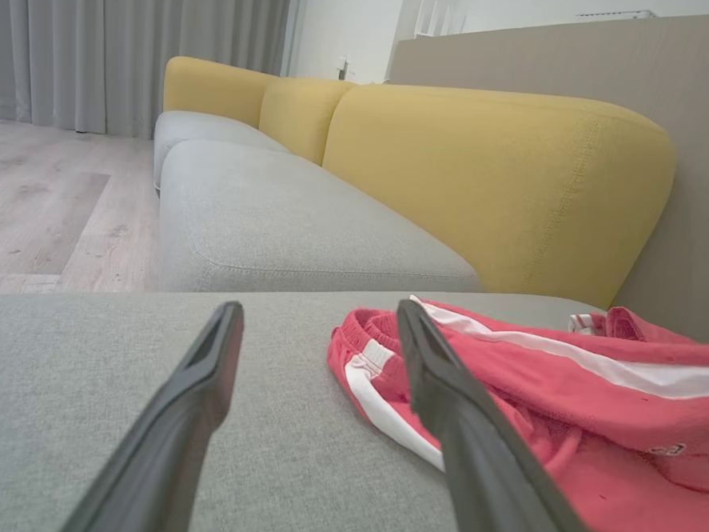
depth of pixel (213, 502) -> 17 cm.
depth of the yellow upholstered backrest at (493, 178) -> 82 cm.
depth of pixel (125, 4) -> 270 cm.
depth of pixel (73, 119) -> 280 cm.
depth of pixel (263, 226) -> 63 cm.
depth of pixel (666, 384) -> 28 cm.
